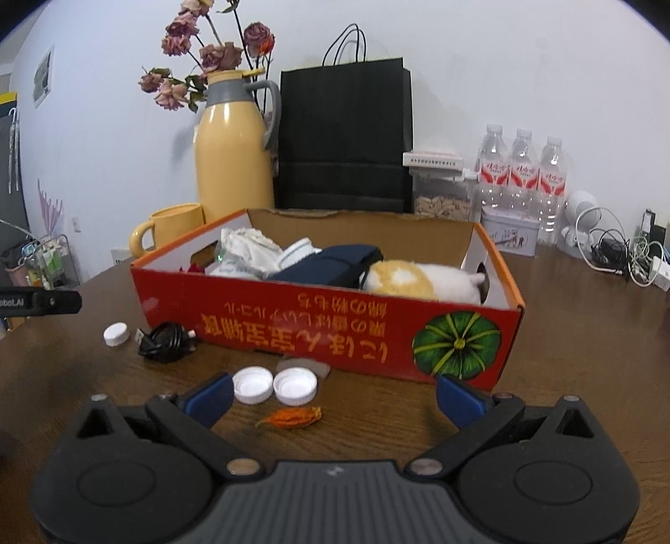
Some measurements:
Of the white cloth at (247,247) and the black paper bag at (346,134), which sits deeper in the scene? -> the black paper bag
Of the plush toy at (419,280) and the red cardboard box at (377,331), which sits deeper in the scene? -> the plush toy
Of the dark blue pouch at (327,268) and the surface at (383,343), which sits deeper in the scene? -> the dark blue pouch at (327,268)
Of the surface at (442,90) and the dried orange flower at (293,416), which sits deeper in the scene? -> the surface at (442,90)
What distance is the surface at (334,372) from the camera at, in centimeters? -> 23.1 cm
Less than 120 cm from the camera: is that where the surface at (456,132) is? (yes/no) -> yes
